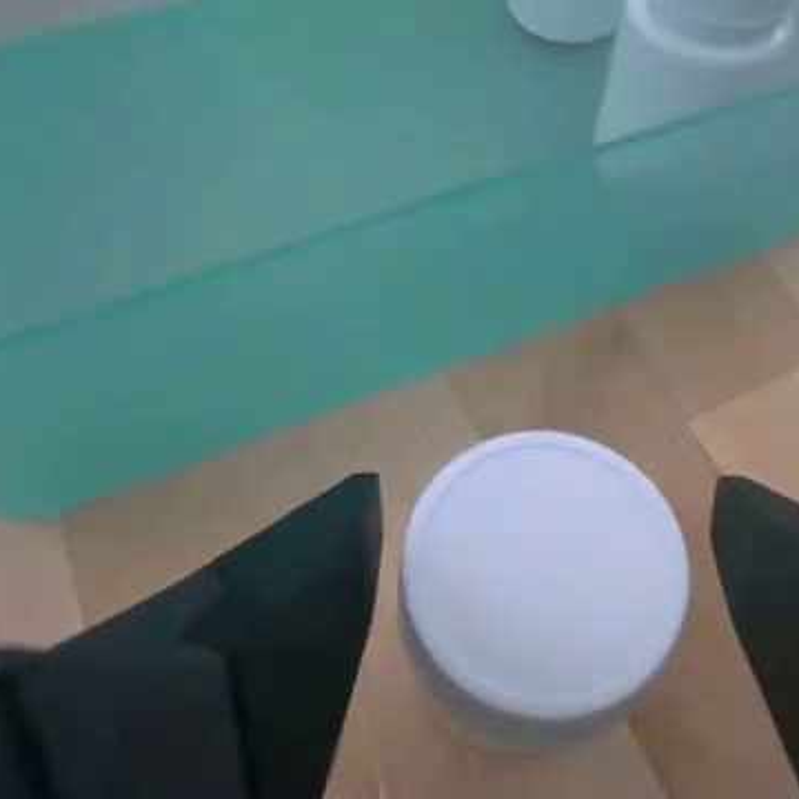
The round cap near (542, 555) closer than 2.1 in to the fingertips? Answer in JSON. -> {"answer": true}
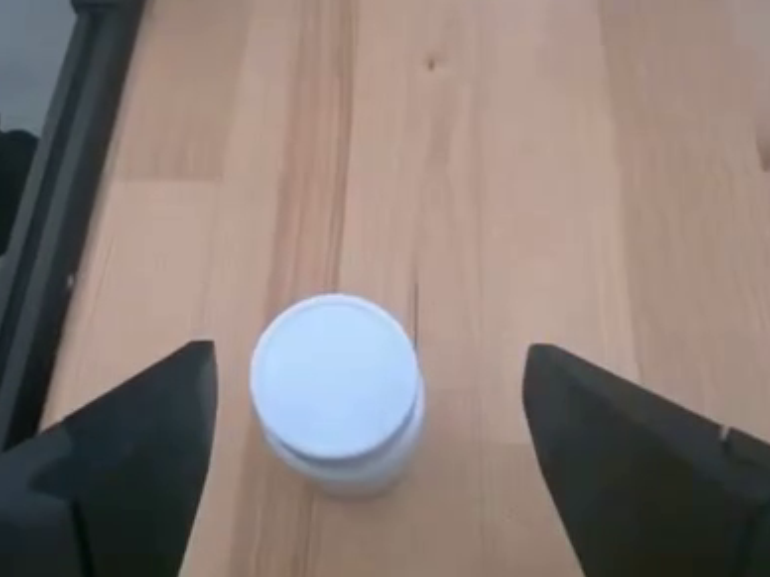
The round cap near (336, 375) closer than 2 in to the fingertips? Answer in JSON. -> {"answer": true}
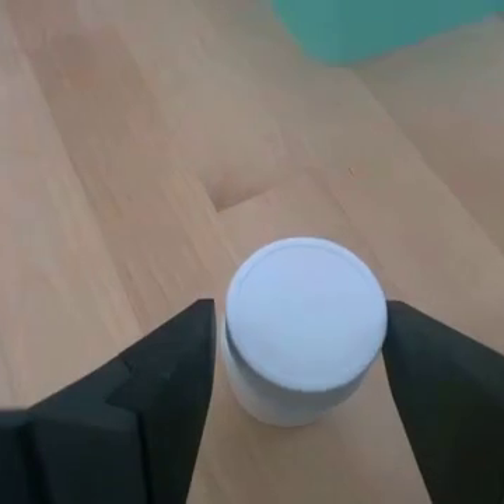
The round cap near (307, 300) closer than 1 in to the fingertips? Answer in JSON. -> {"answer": true}
